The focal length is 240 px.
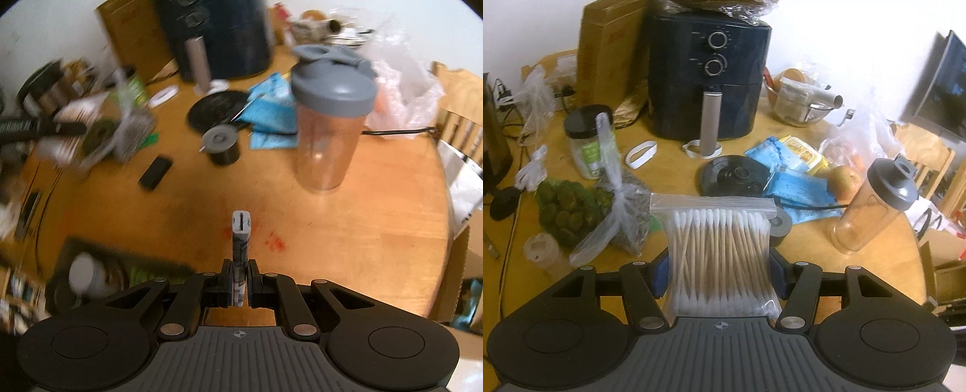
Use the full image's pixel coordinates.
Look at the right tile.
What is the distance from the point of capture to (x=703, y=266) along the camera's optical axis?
0.120m

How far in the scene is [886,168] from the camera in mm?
260

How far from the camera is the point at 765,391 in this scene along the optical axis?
0.122 ft

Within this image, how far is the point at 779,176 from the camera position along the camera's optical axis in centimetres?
40.5

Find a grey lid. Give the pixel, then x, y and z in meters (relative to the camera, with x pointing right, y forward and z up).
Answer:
(893, 185), at (0.215, 0.245, 0.016)

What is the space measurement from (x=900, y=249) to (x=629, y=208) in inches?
20.91

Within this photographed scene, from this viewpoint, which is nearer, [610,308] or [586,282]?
[586,282]

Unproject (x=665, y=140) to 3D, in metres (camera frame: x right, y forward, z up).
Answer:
(-0.121, 0.473, 0.116)

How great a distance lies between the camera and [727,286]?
117 mm

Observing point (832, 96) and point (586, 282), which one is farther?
point (832, 96)

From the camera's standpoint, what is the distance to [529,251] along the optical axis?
0.660ft

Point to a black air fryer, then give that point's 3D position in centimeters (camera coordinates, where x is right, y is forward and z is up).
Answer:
(707, 76), at (-2.9, 37.7, 21.0)

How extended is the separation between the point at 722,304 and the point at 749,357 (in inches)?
2.56

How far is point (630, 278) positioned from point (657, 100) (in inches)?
16.00

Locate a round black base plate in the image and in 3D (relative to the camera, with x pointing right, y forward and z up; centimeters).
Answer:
[734,179], at (1.8, 40.5, 2.9)

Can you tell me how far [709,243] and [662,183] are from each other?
29.2 cm

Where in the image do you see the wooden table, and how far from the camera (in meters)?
[813, 250], 0.361 meters

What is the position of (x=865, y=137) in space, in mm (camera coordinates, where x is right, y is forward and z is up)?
(300, 430, 128)

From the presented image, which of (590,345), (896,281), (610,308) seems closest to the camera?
(590,345)

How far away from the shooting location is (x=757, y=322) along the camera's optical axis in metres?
0.062

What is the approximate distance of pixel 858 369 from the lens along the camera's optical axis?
0.125ft
